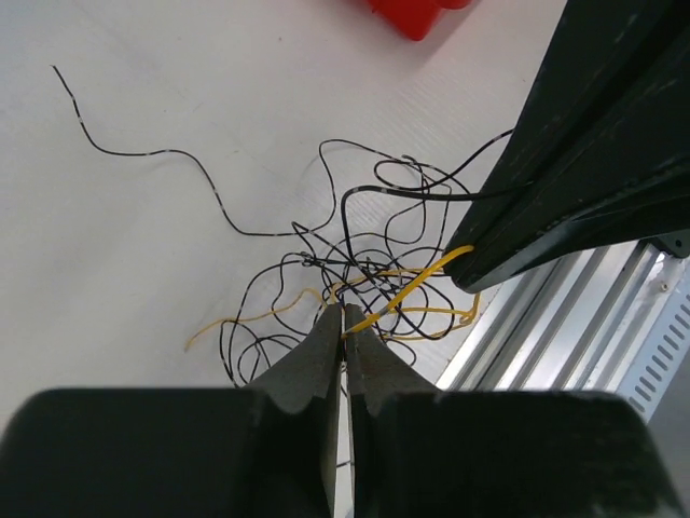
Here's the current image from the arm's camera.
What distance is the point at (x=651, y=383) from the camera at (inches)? 13.6 in
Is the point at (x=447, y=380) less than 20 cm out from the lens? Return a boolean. false
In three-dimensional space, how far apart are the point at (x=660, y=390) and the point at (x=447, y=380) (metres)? 0.194 m
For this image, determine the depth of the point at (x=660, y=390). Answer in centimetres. 34.7 cm
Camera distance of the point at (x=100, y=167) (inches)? 11.8 in
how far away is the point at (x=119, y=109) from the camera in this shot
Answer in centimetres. 30.7 cm
